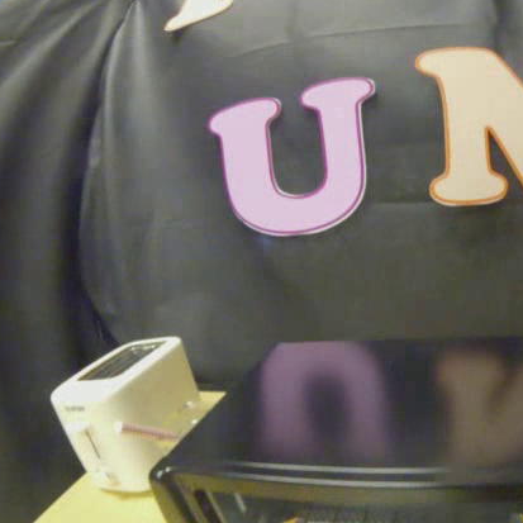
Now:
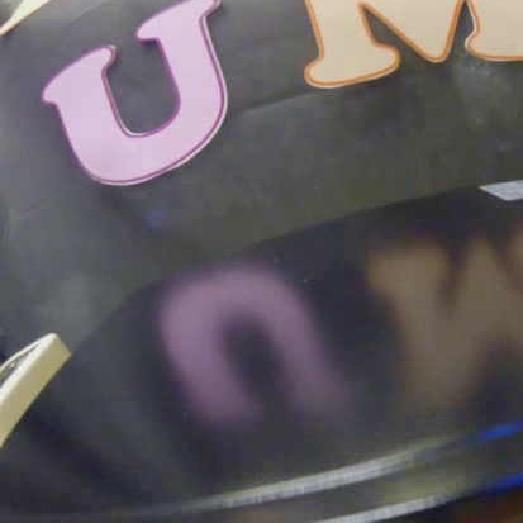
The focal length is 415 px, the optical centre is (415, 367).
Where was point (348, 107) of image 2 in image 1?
[458, 221]
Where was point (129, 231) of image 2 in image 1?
[256, 270]
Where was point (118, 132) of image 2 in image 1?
[269, 185]
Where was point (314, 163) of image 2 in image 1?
[420, 262]
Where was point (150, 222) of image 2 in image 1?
[275, 269]
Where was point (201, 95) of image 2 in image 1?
[345, 178]
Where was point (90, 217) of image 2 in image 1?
[227, 247]
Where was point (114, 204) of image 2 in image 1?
[250, 244]
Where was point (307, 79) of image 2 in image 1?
[430, 192]
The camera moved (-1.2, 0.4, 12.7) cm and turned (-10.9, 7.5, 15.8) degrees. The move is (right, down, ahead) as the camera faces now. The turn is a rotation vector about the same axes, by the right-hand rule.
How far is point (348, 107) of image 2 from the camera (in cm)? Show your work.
In image 1: (458, 221)
Lens distortion: too large to triangulate
Depth ≈ 39.8 cm
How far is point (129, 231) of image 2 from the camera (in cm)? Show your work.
In image 1: (256, 270)
Lens distortion: too large to triangulate
Depth ≈ 43.9 cm
